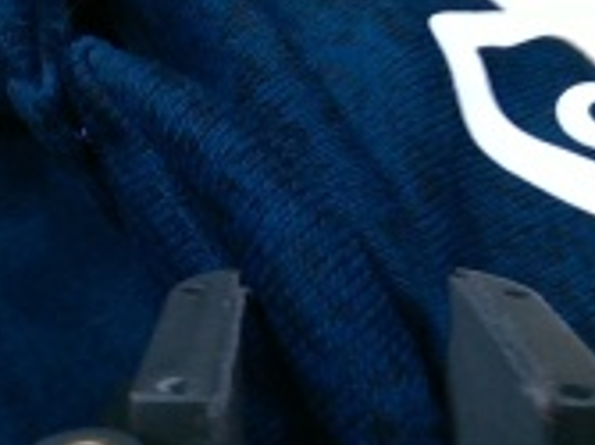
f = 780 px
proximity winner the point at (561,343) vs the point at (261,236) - the point at (561,343)
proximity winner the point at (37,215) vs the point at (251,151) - the point at (251,151)
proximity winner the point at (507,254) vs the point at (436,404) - the point at (436,404)
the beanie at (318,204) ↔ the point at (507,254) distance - 50 millimeters
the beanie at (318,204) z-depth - 125 millimeters
